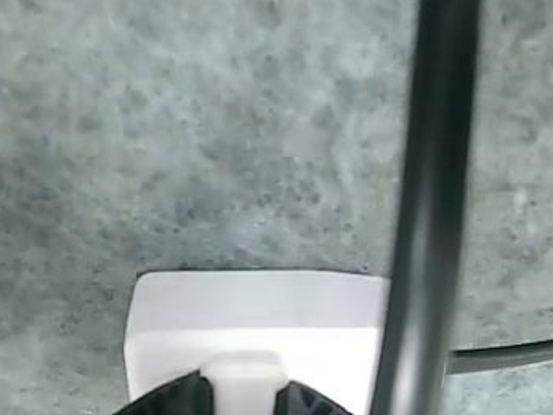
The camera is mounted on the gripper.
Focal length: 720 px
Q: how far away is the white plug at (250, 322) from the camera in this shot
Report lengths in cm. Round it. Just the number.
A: 11
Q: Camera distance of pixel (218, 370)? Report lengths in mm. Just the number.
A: 117
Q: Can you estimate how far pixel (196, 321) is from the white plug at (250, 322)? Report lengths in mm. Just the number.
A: 8
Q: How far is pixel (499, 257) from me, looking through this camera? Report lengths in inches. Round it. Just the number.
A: 5
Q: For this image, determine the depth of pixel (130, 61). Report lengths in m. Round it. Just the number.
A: 0.10
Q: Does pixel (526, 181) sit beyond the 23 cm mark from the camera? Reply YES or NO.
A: NO
